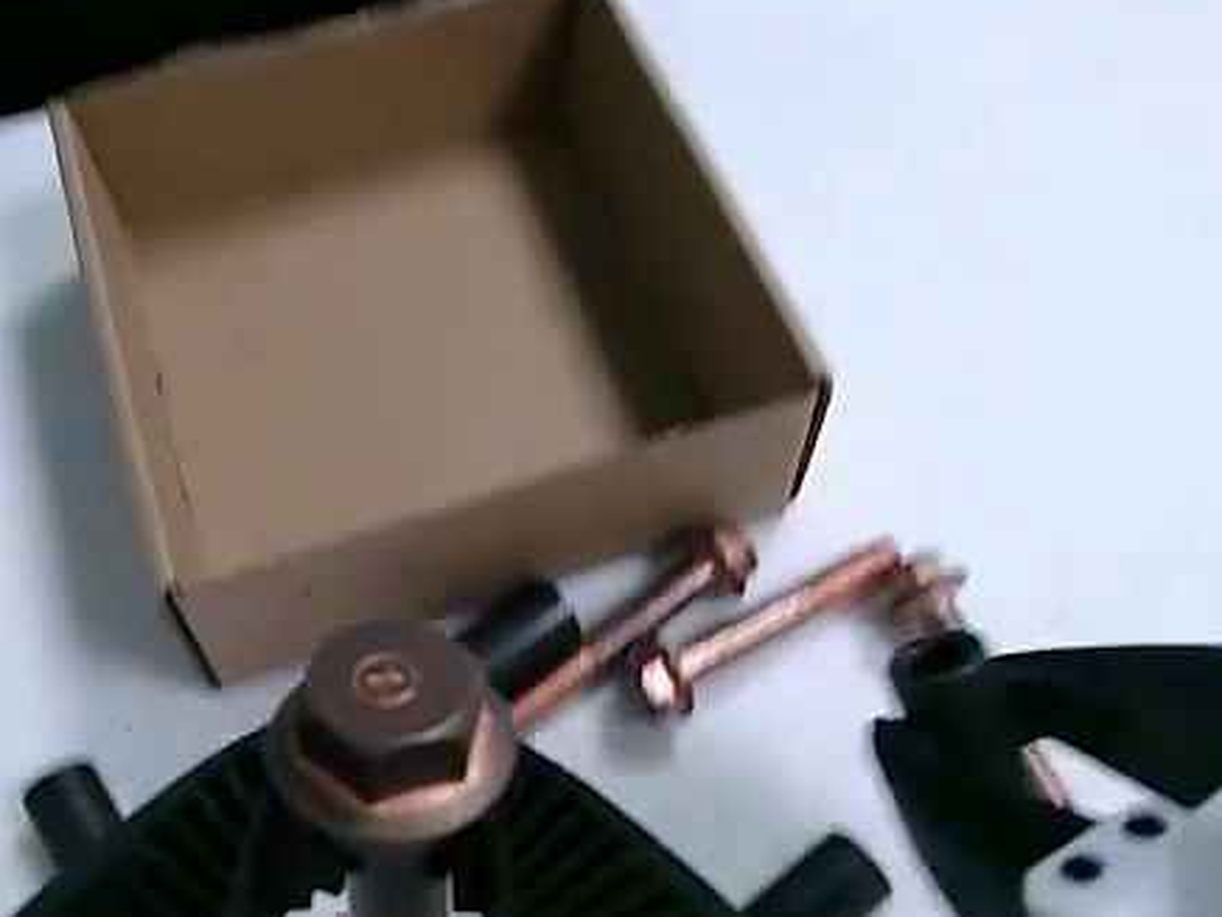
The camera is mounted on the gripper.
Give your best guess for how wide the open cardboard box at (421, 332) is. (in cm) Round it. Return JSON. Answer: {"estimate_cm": 16}
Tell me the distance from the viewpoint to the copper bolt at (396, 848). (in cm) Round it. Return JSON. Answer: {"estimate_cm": 12}
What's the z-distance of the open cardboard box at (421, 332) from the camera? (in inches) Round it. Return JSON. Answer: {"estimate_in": 15}
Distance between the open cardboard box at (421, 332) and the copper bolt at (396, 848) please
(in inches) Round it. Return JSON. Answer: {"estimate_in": 11}
